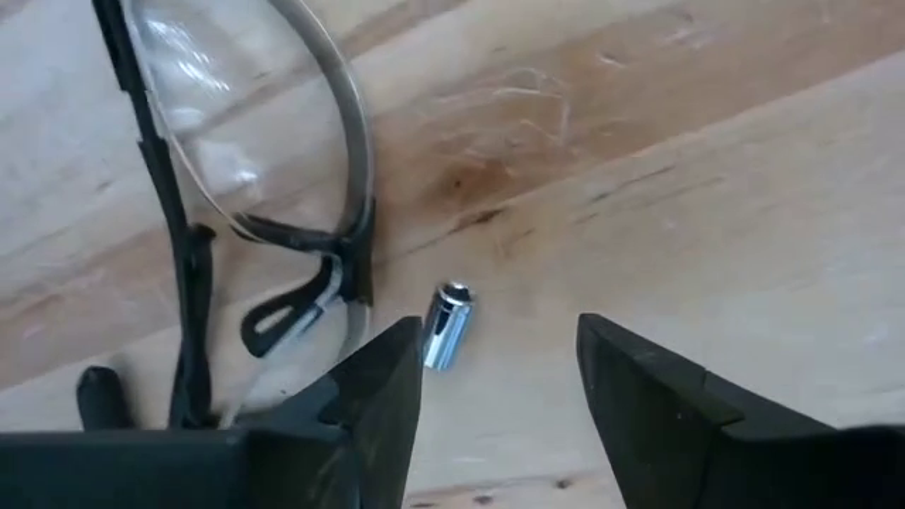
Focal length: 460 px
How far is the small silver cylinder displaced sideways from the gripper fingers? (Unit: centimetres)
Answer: Approximately 1.5 centimeters to the left.
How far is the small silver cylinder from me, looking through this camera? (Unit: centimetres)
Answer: 12.5 centimeters, roughly.
